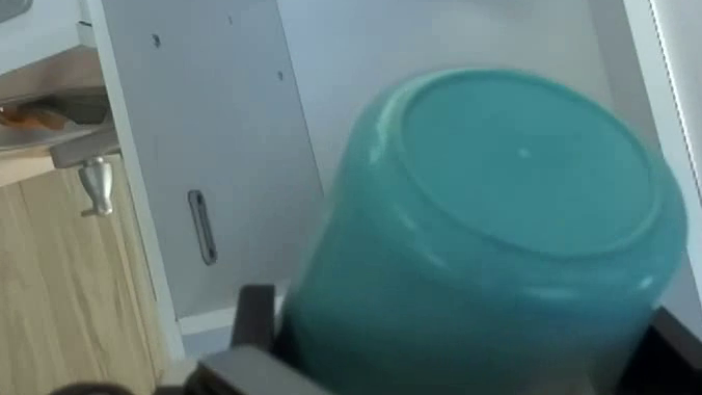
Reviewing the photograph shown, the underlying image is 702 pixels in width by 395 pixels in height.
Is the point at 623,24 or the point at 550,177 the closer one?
the point at 550,177

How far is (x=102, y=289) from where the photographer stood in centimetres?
173.1

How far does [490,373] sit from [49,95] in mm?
406

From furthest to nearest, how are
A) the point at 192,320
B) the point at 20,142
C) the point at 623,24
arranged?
the point at 20,142, the point at 192,320, the point at 623,24

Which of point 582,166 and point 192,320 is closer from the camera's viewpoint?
point 582,166

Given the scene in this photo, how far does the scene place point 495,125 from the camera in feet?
0.437

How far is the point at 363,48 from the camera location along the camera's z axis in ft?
2.091

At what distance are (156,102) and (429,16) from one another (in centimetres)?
27.8

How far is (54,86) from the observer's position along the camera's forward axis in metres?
0.447

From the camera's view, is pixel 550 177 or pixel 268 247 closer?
pixel 550 177

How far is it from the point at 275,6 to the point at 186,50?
0.198m

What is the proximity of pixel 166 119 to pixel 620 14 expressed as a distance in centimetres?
24.1

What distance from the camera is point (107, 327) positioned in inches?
68.07

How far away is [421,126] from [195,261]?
0.307 m

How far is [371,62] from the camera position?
2.087 ft

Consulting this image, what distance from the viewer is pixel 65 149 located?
63.4cm

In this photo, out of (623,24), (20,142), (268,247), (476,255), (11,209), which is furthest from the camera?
(11,209)

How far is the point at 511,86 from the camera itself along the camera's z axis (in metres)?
0.141

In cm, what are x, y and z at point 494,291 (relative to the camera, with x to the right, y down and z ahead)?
(2.1, 1.4, 11.4)

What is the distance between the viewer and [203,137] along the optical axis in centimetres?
46.4

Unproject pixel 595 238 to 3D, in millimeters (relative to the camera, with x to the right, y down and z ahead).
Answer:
(37, 6, 119)

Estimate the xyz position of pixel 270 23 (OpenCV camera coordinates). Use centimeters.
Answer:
(-6.7, -14.4, 63.3)

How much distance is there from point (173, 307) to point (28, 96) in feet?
0.562
